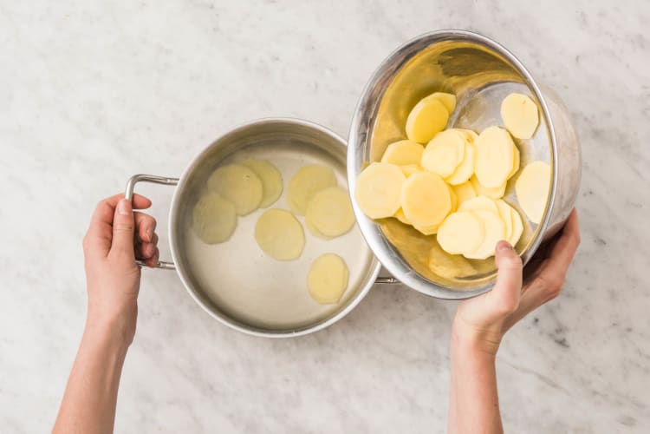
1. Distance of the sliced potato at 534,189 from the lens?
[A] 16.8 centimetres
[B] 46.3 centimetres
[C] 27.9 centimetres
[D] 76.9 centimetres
D
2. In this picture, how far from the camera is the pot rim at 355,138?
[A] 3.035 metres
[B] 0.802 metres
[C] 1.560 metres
B
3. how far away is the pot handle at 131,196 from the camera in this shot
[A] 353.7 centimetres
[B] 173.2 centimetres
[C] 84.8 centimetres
C
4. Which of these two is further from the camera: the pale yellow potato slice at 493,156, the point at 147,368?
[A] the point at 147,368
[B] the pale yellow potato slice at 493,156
A
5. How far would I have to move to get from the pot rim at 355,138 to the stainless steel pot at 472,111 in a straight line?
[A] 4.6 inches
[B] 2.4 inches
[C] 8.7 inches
A
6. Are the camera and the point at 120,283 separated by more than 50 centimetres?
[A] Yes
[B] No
A
